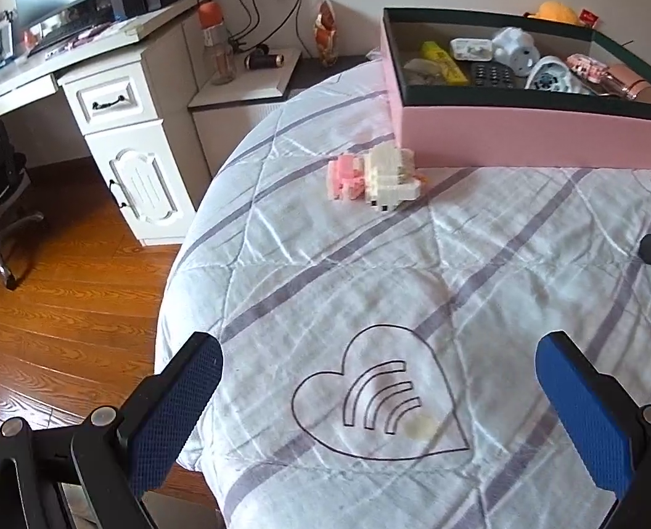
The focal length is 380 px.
(1) Please report the distance between the lens and the surface at (364, 471).
Solution: 5.0in.
(2) Please report the distance between the lens and the surface at (294, 301).
Solution: 7.1in.
(3) Please report the distance between the lens and the surface at (596, 438).
Solution: 2.5in.
(4) Please report the distance between the lens and the surface at (507, 375).
Solution: 5.6in.
(5) Please report the distance between the lens and the surface at (585, 312).
Solution: 6.0in.
